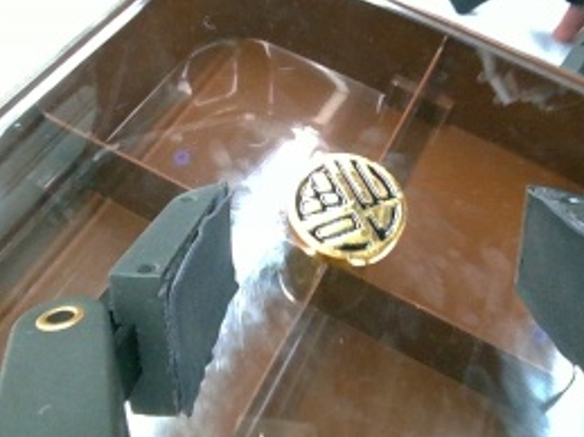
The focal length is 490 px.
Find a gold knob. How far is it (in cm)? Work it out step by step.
Location: (348, 206)
Endpoints: (293, 193), (404, 225)
Apparent size = sqrt((404 - 293)^2 + (225 - 193)^2) = 116 px
Physical size ≈ 3.1 cm
Distance from the camera = focal length * physical size / apparent size = 490 * 3.1 / 116 = 13.1 cm
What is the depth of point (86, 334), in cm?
6.3
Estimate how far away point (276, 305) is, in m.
0.20
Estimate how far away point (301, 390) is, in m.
0.19
